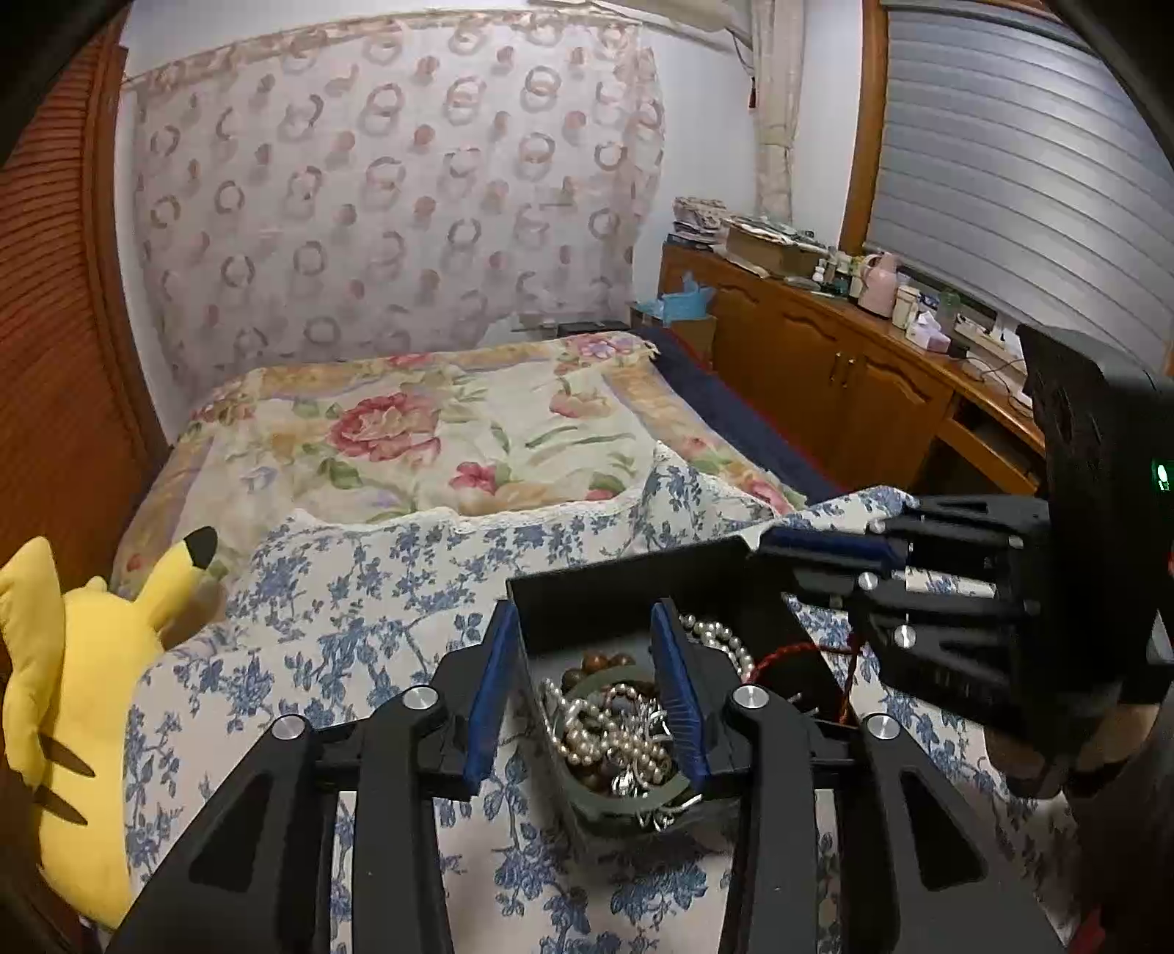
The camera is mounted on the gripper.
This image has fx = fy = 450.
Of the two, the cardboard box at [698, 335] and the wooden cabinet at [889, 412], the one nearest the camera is the wooden cabinet.
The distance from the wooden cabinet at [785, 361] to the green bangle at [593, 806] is 1.65 meters.
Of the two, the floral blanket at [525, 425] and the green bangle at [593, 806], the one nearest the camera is the green bangle.
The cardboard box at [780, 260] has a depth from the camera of 1.39 meters.
